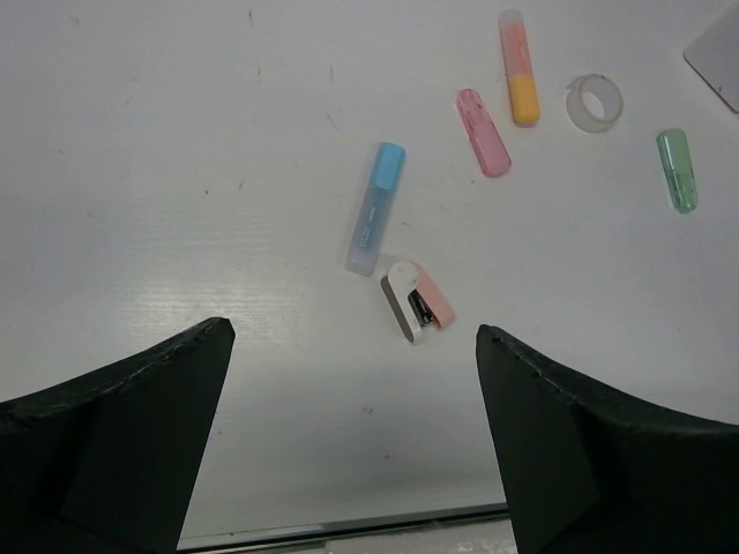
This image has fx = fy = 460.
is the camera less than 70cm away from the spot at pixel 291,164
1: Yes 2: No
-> 1
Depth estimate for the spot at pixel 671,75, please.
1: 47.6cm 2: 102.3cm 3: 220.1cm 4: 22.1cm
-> 1
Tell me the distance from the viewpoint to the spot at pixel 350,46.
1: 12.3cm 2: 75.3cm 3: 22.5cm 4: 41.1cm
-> 4
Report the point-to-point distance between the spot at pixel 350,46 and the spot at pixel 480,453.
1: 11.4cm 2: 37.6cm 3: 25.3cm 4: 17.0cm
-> 2
